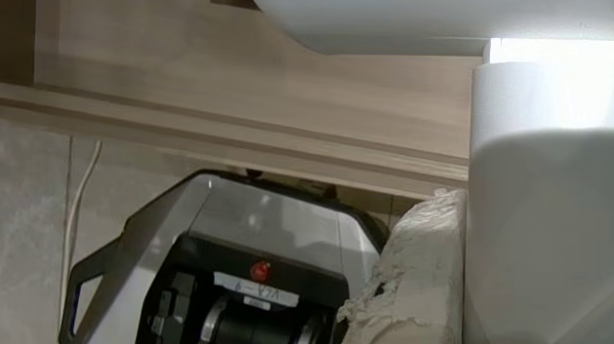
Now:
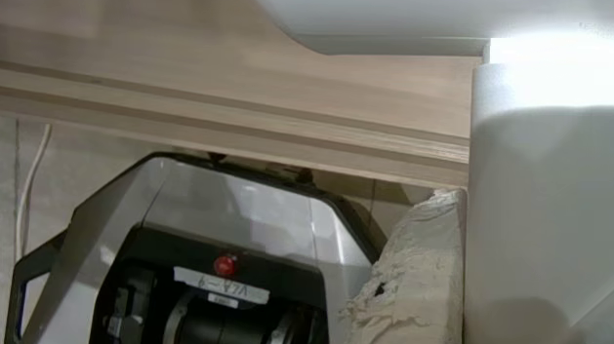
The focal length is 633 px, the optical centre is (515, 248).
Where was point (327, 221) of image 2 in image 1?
[352, 233]
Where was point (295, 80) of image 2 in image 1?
[327, 108]
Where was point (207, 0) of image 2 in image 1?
[253, 37]
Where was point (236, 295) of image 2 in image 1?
[269, 298]
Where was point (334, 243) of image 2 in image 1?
[358, 252]
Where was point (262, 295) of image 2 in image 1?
[292, 299]
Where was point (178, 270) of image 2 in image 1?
[217, 275]
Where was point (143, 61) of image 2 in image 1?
[195, 90]
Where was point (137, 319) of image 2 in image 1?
[178, 319]
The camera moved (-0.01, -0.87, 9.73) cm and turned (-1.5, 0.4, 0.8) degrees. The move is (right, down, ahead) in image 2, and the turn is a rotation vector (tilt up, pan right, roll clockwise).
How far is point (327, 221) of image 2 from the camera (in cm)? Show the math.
Match in image 1: (352, 233)
Lens distortion: small
With the camera's turn undone = (352, 233) rotated by (1.5, -0.4, -0.8) degrees = (347, 219)
Disparity in x = 347 - 327 = 20 px
Pixels from centre = 347 - 515 = -168 px
Depth = (focal length · move right - pixels from centre · move ahead) / disparity = (633 · (-0.01) - (-168) · 9.73) / 20 = (-6.33 - (-1634.64)) / 20 = 1628.31 / 20 = 81.4 cm
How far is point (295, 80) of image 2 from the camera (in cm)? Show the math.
Match in image 1: (327, 108)
Lens distortion: small
With the camera's turn undone = (327, 108) rotated by (1.5, -0.4, -0.8) degrees = (319, 93)
Disparity in x = 319 - 295 = 24 px
Pixels from centre = 319 - 515 = -196 px
Depth = (focal length · move right - pixels from centre · move ahead) / disparity = (633 · (-0.01) - (-196) · 9.73) / 24 = (-6.33 - (-1907.08)) / 24 = 1900.75 / 24 = 79.2 cm
